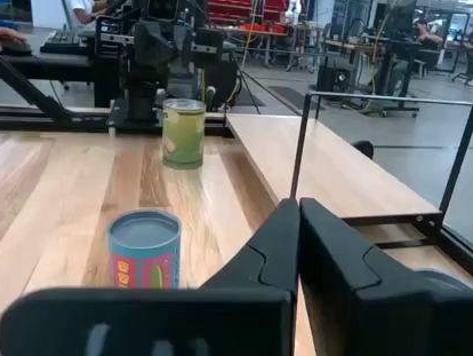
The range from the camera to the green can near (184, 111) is 565mm.
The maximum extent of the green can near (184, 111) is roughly 111mm.
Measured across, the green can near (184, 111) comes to 66mm.
